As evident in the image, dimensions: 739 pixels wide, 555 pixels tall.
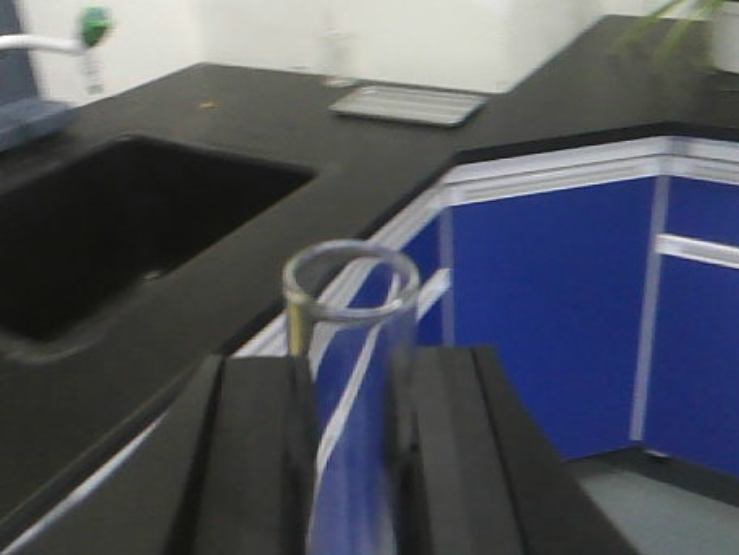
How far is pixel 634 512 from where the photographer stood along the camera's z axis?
1.594 metres

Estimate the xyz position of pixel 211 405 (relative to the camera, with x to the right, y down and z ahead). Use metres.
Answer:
(-0.020, 0.016, 0.102)

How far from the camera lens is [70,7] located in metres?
1.386

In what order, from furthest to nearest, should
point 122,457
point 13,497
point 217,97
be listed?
point 217,97, point 122,457, point 13,497

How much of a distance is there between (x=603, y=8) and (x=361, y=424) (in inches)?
75.87

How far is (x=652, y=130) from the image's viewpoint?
1.249 meters

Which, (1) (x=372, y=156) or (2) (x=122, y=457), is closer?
(2) (x=122, y=457)

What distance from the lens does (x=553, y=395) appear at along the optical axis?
1.511m

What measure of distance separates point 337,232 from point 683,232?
26.93 inches

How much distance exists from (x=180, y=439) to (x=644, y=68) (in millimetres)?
1535

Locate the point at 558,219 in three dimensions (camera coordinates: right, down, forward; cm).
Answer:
(30.7, -9.5, 130.8)

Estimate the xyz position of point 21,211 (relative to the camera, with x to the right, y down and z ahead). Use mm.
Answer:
(-503, -96, 1143)

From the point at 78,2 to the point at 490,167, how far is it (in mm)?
801

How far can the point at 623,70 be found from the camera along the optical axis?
1474 mm

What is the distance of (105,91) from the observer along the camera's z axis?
1.495m

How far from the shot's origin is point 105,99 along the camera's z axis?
4.844 ft

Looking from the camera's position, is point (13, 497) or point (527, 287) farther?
point (527, 287)

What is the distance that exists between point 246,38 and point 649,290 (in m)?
0.922

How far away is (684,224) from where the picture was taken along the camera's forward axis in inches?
52.91

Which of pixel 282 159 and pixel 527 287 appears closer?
pixel 282 159

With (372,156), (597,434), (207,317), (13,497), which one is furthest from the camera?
(597,434)

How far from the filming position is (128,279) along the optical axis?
1.357 meters

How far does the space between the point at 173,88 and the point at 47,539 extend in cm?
154.0
